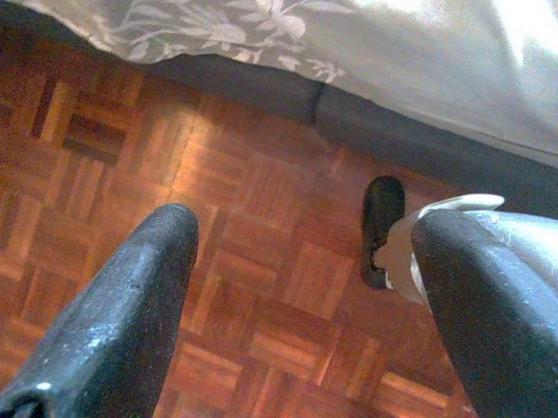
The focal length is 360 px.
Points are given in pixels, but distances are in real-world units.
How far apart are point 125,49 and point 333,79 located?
0.707 feet

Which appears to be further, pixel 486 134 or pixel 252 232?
pixel 252 232

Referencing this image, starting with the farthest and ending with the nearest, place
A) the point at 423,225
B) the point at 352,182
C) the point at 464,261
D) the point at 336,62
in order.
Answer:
the point at 352,182 → the point at 336,62 → the point at 423,225 → the point at 464,261

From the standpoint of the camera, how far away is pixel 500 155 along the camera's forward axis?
0.36 m

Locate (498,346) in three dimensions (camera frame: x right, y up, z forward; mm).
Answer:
(40, -26, 65)

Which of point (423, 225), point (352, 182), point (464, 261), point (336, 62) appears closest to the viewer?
point (464, 261)

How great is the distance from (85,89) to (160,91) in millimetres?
158

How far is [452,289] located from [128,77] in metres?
0.77

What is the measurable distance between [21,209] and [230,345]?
0.53m

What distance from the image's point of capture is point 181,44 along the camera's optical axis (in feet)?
1.14

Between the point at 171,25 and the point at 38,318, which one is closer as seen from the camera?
the point at 171,25

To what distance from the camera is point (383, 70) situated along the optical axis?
0.888 feet

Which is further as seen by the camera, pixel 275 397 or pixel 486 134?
pixel 275 397

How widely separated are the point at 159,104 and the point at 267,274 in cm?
39.8

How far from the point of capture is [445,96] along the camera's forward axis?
10.75 inches

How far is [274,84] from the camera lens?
0.39 meters

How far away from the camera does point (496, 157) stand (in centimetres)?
35.8

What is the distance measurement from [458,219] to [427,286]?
0.066 feet

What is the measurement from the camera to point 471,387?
74mm

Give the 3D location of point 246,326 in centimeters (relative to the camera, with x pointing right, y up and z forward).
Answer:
(-6.7, -23.8, 70.6)

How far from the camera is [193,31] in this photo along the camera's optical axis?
32.1cm

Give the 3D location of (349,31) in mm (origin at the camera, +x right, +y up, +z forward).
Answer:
(48, 122, 244)

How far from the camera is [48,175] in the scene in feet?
2.39
